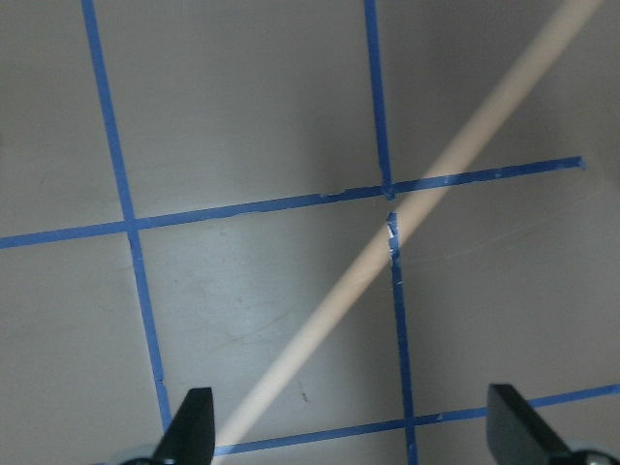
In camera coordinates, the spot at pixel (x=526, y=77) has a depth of 40.8 cm.
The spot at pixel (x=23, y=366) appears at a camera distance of 43.1 cm.
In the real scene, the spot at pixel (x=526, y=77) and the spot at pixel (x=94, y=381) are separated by 49.8 cm, point to point.
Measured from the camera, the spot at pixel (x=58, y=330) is 42.7 cm away.
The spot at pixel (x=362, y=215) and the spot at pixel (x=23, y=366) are 35.6 cm apart.
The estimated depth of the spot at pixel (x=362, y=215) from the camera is 42.3 cm.
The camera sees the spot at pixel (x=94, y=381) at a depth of 43.7 cm.
